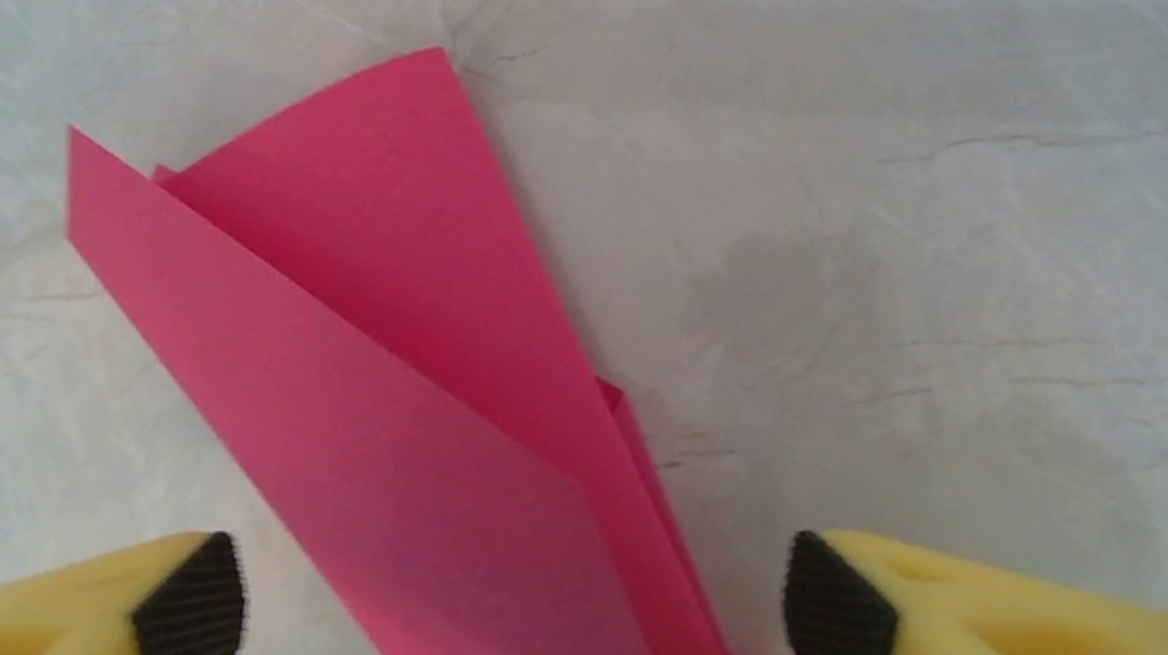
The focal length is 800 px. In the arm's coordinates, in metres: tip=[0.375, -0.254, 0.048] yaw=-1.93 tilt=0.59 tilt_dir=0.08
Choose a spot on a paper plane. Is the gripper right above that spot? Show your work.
Paper plane: pixel (405, 371)
Spot straight below the gripper: (537, 546)
Offset right in the image ≈ -0.017 m
Offset up in the image ≈ 0.023 m
Image right, in the arm's axes = (cos(yaw), sin(yaw)) = (cos(-1.93), sin(-1.93)) = (-0.352, -0.936)
Image up, in the arm's axes = (-sin(yaw), cos(yaw)) = (0.936, -0.352)
Move = offset right * image right + offset up * image up = -0.017 * (-0.352, -0.936) + 0.023 * (0.936, -0.352) = (0.028, 0.008) m
Target = tip + move = (0.375, -0.254) + (0.028, 0.008) = (0.403, -0.246) m
Distance to move = sqrt(0.028^2 + 0.008^2) = 0.029 m
Lined up (within 0.02 m)? 0.029 >= 0.02, so no
